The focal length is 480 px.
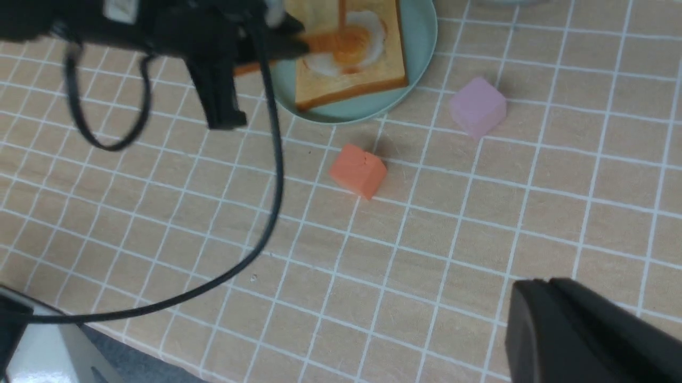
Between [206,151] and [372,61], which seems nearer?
[372,61]

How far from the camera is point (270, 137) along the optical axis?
0.506 m

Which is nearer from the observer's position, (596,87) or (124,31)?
(124,31)

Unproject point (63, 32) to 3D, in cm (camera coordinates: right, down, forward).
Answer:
(-14.8, -8.6, 25.0)

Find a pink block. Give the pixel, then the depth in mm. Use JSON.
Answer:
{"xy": [477, 106], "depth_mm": 416}

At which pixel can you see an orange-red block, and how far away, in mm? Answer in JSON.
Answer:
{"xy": [358, 170], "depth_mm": 428}

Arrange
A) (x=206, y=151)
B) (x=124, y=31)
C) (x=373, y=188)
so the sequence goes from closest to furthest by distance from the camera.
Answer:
(x=124, y=31)
(x=373, y=188)
(x=206, y=151)

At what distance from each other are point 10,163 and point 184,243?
0.287 m

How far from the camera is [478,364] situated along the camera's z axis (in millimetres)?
384

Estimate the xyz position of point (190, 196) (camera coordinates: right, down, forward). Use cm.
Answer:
(-17.0, -0.4, 51.2)

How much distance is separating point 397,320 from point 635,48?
31.9 centimetres

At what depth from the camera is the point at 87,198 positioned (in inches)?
21.63

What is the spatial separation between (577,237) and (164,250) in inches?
15.40

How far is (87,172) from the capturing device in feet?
1.839

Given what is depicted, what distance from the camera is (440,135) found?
1.490 feet

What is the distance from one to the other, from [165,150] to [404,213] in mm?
281

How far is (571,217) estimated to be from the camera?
399mm

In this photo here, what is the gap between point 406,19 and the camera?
0.500 meters

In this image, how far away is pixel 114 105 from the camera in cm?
58.1
